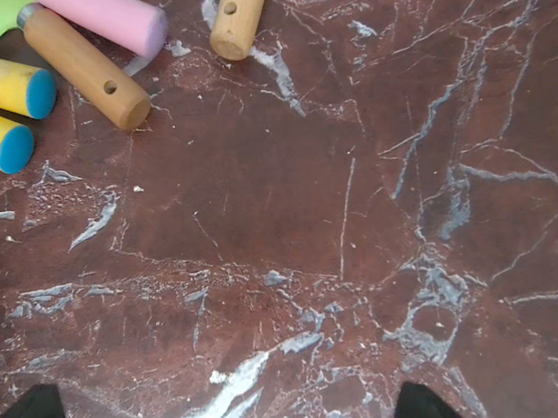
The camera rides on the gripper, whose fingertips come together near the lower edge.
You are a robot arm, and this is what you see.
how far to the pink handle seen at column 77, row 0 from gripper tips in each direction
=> Left by 8.3 cm, up by 7.8 cm and forward by 16.6 cm.
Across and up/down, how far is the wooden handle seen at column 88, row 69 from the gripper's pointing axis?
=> Left by 7.4 cm and up by 4.8 cm.
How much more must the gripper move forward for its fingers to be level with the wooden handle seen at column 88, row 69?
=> 14.3 cm.
